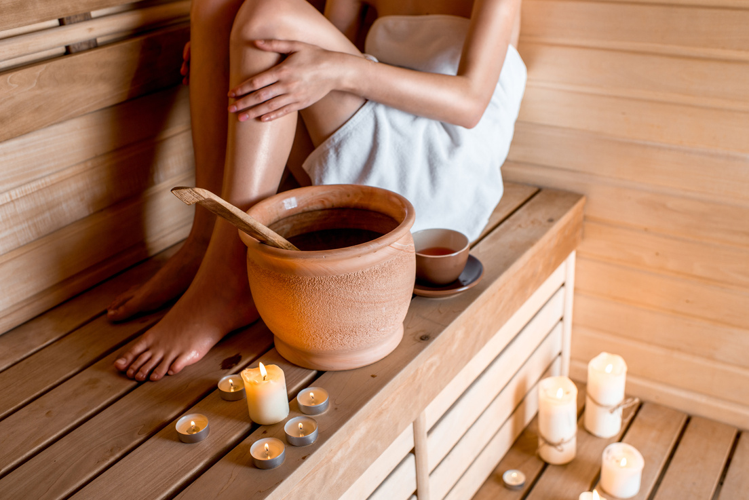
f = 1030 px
the terracotta pot at <336, 277> width estimate: 0.23 meters
the lit candle at <557, 420> est. width: 0.06 meters
nearest pick (the terracotta pot at <336, 277>, the ceramic saucer at <456, 285>): The terracotta pot
the lit candle at <557, 420> longest visible dimension: 0.14 meters
